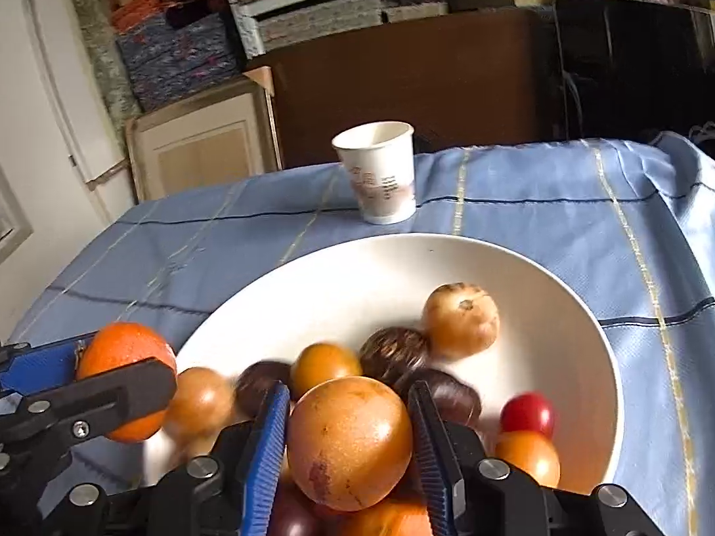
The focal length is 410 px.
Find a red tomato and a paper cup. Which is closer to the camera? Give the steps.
Red tomato: pixel (531, 412), depth ~ 16.6 cm
Paper cup: pixel (374, 152), depth ~ 33.1 cm
Compare the depths: 16.6 < 33.1
Closer to the camera: red tomato
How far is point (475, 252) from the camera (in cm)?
26.4
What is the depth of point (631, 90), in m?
0.763
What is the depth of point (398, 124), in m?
0.367
